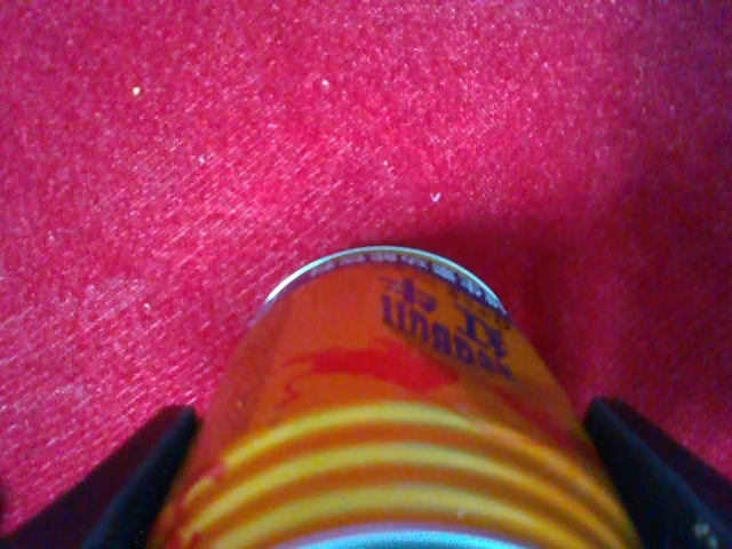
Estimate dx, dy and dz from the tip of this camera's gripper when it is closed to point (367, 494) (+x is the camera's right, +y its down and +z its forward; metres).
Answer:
(-0.004, -0.010, -0.058)

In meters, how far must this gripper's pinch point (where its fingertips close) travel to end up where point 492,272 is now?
0.046

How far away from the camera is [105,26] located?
0.133m

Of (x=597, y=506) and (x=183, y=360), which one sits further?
(x=183, y=360)

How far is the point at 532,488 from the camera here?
0.239ft

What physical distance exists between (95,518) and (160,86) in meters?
0.084

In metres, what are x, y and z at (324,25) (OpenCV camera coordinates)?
(-0.009, -0.049, 0.134)

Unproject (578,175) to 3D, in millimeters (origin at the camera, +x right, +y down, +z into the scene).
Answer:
(42, -21, 142)

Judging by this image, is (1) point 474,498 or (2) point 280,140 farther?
(2) point 280,140

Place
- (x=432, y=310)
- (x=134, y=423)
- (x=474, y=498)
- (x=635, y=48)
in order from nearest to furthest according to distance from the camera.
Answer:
1. (x=474, y=498)
2. (x=432, y=310)
3. (x=635, y=48)
4. (x=134, y=423)

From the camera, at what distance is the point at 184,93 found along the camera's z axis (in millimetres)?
137

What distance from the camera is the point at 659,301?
0.151 m

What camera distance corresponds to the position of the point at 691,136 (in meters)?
0.140

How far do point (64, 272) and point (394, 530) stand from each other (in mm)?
110

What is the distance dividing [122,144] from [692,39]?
113 mm

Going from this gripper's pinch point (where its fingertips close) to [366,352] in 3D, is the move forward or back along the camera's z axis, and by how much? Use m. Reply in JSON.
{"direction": "back", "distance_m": 0.035}

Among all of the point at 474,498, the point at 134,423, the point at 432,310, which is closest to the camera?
the point at 474,498

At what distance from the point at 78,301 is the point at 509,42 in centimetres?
10.3

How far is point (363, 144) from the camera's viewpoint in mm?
140

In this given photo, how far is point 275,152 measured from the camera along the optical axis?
14.0cm

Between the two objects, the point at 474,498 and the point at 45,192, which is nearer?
the point at 474,498

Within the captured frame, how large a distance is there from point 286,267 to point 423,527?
8.9 cm

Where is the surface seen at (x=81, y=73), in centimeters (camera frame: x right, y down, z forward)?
(-5.6, -4.0, 13.5)

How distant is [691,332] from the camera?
0.153 meters

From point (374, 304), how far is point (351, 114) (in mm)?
50

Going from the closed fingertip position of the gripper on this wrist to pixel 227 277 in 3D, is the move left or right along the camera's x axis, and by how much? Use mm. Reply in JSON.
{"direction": "left", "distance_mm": 34}

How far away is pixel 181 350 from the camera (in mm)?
153
